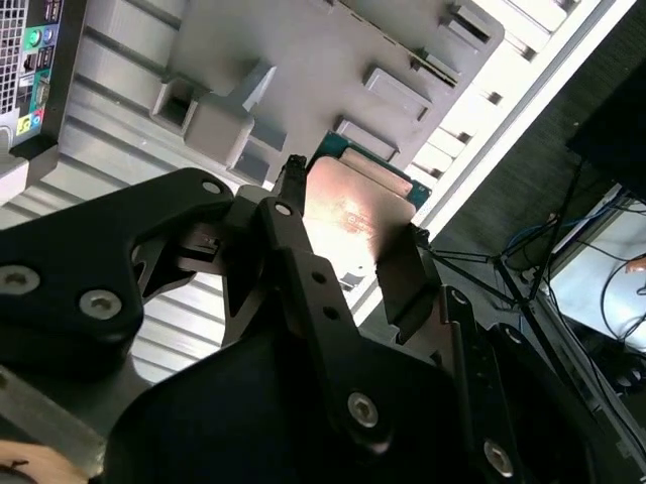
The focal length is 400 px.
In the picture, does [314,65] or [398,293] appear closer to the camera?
[398,293]

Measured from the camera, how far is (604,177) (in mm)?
1247

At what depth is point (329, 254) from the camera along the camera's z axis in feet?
0.514

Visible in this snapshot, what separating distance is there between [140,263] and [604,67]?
4.487ft

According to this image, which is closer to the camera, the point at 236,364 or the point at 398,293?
the point at 236,364

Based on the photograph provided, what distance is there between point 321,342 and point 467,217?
4.533 ft

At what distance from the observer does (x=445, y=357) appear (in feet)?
0.301

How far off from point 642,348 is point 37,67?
6.387 feet

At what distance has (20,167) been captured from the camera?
1.003 feet

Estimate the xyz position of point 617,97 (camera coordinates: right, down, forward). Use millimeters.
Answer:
(822, -397, 1099)

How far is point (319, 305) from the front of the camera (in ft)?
0.256

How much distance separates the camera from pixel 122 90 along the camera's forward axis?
0.337 meters

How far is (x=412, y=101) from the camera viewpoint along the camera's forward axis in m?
0.322

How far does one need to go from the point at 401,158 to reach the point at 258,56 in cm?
14.7

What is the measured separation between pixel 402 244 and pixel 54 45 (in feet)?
1.036

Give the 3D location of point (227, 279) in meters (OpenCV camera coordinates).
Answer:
(-0.026, 0.011, 0.109)

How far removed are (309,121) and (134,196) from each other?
10.72 inches

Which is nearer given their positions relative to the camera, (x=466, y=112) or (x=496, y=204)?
(x=466, y=112)

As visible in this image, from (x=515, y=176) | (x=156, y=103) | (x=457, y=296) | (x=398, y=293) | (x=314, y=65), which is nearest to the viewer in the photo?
(x=457, y=296)

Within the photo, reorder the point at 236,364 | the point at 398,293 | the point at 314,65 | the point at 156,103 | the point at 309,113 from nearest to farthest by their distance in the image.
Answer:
the point at 236,364, the point at 398,293, the point at 156,103, the point at 314,65, the point at 309,113

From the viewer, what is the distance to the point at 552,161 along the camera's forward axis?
123.4 cm

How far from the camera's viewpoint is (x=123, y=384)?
64 mm

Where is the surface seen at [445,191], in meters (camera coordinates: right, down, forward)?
(0.119, -0.047, 0.383)
